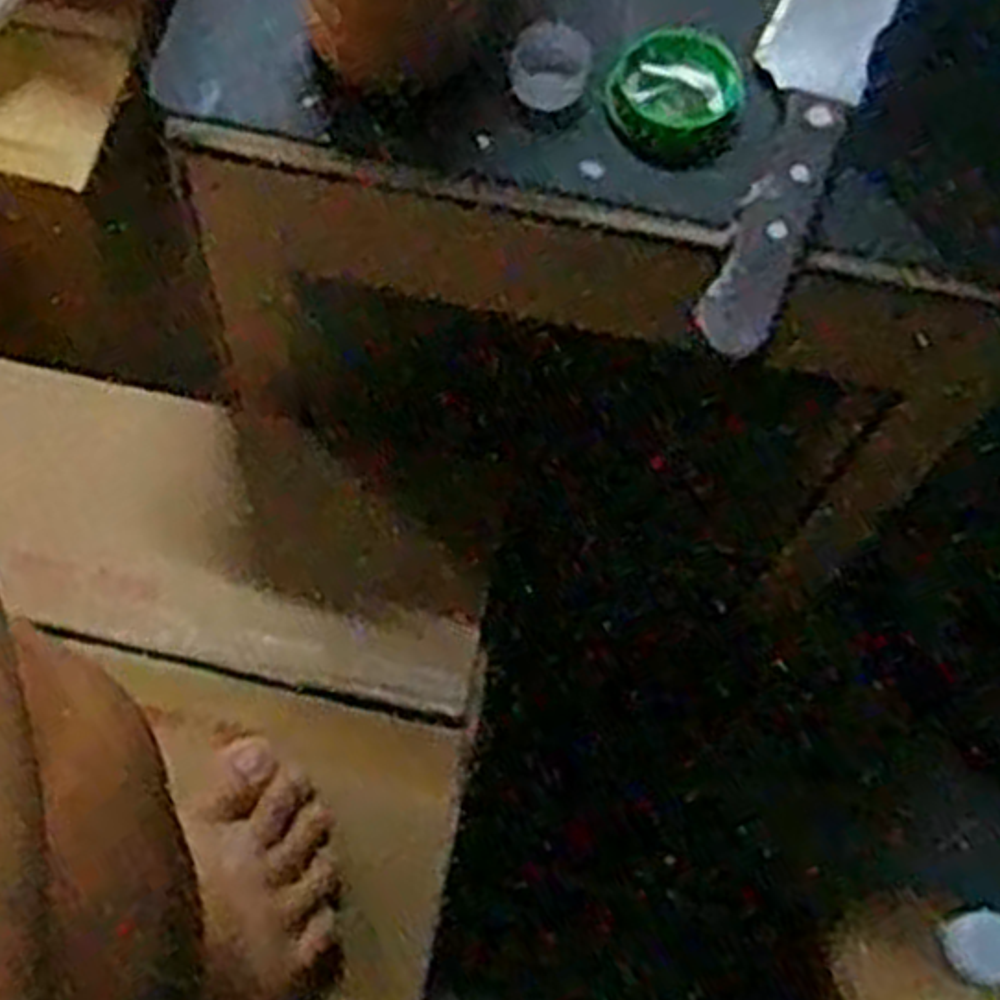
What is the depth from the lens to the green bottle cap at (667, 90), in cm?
56.9
